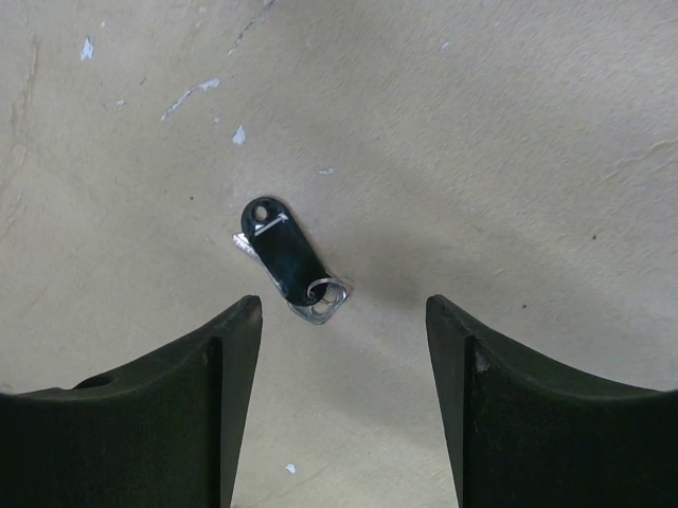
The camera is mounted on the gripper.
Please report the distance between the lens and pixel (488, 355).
89 mm
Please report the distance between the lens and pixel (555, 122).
136 mm
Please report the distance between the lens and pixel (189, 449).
82 mm
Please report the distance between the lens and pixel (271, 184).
166 mm
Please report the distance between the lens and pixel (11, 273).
213 mm
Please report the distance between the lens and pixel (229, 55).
153 mm
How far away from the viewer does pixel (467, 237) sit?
155 mm
